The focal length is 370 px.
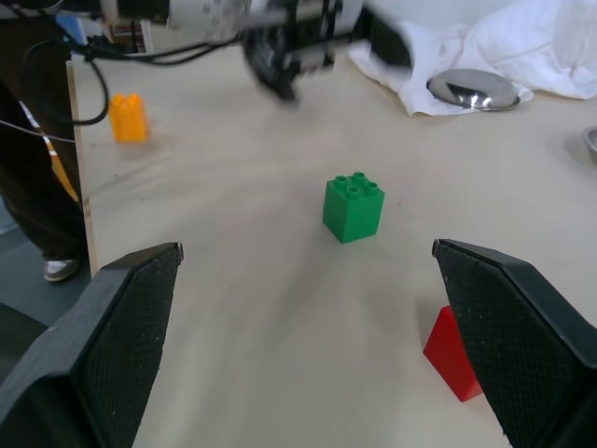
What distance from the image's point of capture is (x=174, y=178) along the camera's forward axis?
343 mm

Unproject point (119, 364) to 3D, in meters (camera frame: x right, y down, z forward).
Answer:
(-0.031, 0.026, 0.065)

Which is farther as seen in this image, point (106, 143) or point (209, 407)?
point (106, 143)

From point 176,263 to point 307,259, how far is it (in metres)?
0.165

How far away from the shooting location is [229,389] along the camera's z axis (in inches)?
7.07

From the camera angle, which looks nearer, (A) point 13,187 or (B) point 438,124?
(B) point 438,124

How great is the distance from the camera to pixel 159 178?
0.342 m

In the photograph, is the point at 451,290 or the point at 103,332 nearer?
the point at 103,332

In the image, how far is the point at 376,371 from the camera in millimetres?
189

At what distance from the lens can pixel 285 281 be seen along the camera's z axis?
0.786 ft

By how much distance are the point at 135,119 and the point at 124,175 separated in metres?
0.078

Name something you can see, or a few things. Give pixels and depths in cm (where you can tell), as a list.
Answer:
- orange cube (130,118): 38.5 cm
- red cube (454,356)

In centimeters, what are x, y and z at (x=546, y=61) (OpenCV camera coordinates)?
(40.9, -25.5, 58.1)

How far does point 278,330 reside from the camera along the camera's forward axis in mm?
208

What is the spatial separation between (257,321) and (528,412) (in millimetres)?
163

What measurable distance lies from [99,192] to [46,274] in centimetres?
107.8

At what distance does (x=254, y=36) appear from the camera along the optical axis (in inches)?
10.09

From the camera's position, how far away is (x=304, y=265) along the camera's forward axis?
0.252 meters
